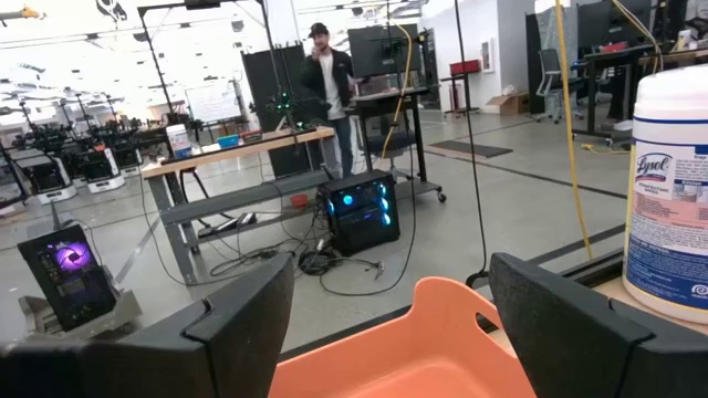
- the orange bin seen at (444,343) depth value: 1.0 ft
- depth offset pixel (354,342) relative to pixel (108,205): -11.6 ft
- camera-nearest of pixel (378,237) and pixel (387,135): Pixel (378,237)
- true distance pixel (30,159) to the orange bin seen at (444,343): 16.6 ft
